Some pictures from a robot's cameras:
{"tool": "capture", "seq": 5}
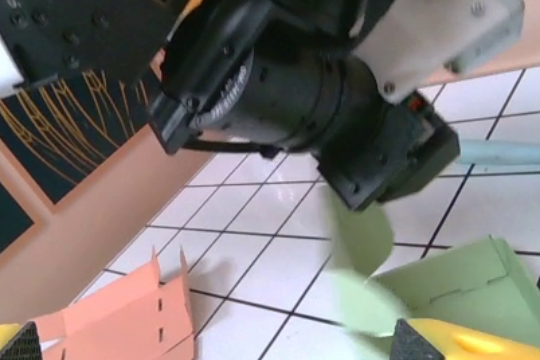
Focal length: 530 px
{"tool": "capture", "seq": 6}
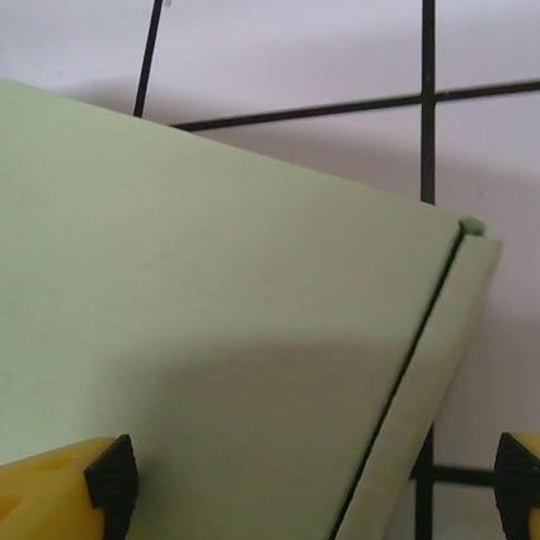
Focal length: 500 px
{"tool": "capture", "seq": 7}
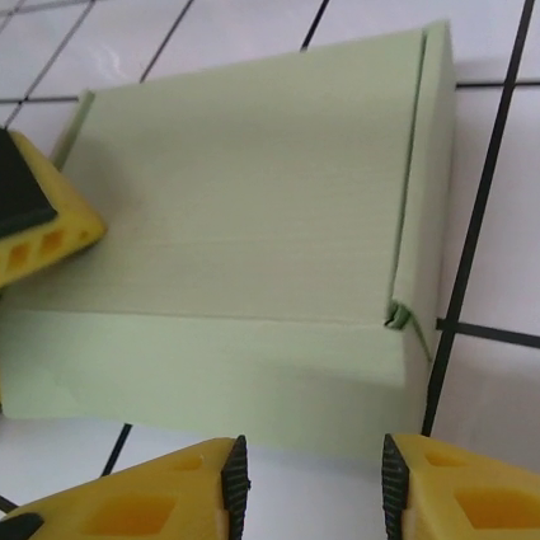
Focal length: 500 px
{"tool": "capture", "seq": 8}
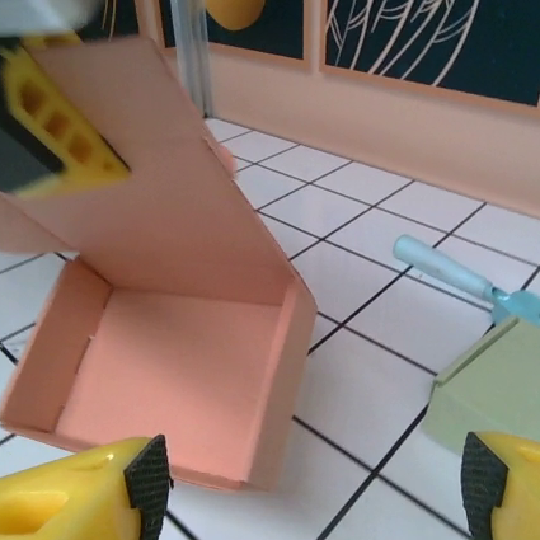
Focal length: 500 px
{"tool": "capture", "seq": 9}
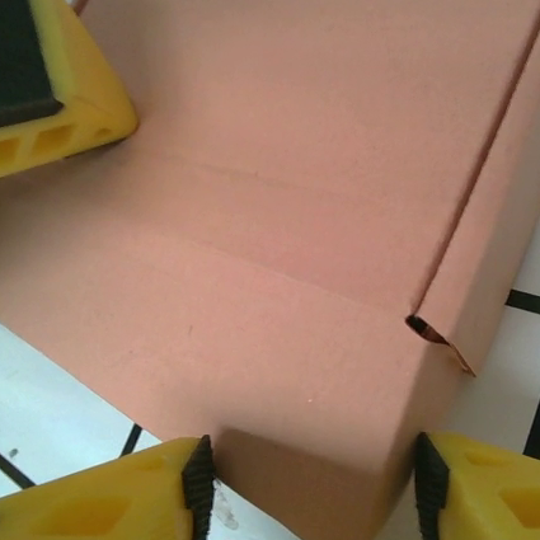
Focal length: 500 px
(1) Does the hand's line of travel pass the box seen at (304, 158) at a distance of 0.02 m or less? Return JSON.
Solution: {"estimate": false}
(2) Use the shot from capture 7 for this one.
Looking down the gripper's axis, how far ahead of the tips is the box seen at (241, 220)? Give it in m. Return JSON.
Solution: {"estimate_m": 0.076}
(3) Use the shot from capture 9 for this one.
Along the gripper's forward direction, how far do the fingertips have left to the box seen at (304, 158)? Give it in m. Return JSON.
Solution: {"estimate_m": 0.033}
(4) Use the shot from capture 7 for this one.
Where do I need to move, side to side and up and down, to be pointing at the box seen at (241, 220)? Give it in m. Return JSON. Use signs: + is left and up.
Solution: {"left_m": 0.021, "up_m": 0.020}
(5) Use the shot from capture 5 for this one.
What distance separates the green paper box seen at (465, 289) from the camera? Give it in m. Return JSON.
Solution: {"estimate_m": 0.398}
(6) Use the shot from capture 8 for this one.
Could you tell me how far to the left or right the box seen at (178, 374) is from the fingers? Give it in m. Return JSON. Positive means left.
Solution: {"left_m": 0.075}
